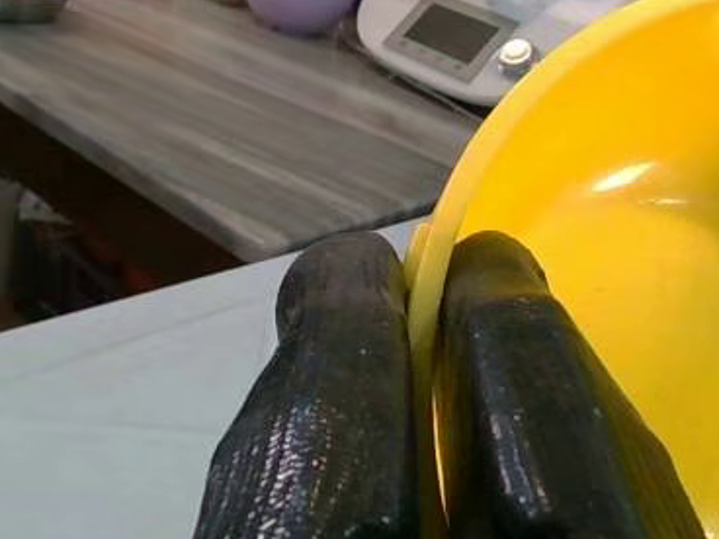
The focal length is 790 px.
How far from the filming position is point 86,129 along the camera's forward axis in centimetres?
50.1

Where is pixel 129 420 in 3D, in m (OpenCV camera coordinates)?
(-0.076, 0.050, 0.267)

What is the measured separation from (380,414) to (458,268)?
29 mm

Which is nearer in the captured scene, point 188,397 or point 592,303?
point 592,303

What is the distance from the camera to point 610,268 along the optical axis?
5.32 inches

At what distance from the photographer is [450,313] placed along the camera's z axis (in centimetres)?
8.3

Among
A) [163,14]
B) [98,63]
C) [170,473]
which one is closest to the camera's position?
[170,473]

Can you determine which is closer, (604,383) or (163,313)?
(604,383)

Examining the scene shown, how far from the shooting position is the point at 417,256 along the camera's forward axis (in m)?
0.091

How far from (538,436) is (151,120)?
0.519 metres

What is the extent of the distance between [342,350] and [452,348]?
0.044ft

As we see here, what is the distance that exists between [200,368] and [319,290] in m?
0.234

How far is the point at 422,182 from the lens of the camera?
57.2cm

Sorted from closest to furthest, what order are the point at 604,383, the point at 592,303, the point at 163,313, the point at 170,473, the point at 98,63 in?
the point at 604,383
the point at 592,303
the point at 170,473
the point at 163,313
the point at 98,63

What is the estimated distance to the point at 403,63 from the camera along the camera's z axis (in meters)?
0.809

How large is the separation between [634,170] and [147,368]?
21.1 cm

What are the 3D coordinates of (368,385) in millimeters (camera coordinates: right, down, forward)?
(1, 10, 67)

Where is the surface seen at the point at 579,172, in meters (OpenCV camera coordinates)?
(0.036, -0.016, 0.131)

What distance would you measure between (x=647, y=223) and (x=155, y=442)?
0.591 feet

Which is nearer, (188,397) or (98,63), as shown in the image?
(188,397)

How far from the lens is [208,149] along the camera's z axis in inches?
20.60

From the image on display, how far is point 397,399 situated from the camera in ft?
0.219

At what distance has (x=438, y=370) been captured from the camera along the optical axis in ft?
0.282
